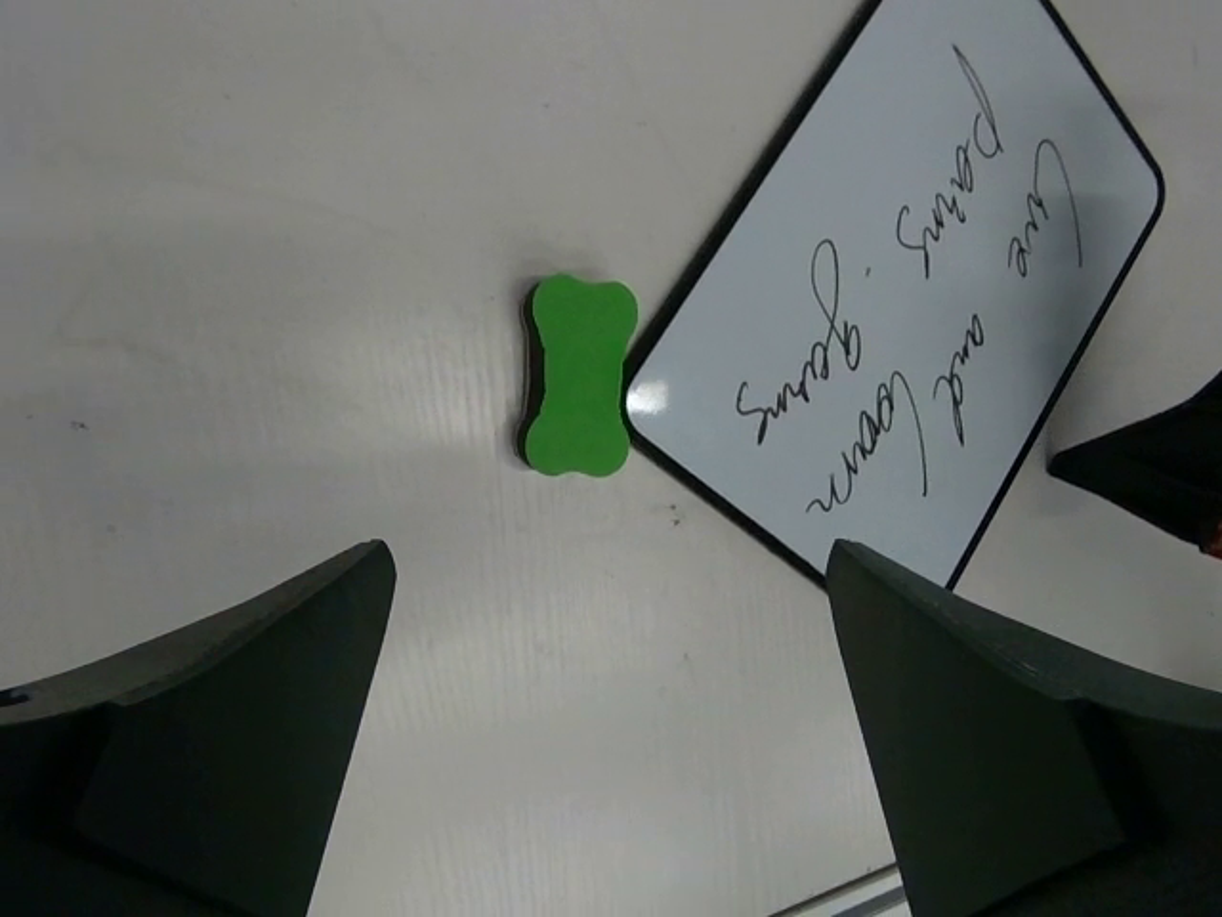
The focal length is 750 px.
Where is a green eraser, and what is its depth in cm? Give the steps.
Pixel: (583, 323)
Edge pixels: (576, 470), (583, 281)
Size in pixels = sqrt((583 - 576)^2 + (470 - 281)^2) = 189 px
Actual size: about 6.8 cm
Distance = focal length * actual size / size in pixels = 750 * 6.8 / 189 = 27.0 cm
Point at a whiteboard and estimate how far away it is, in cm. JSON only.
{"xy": [850, 373], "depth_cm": 33.2}
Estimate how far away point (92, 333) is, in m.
0.223
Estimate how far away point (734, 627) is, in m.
0.323
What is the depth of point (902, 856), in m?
0.113
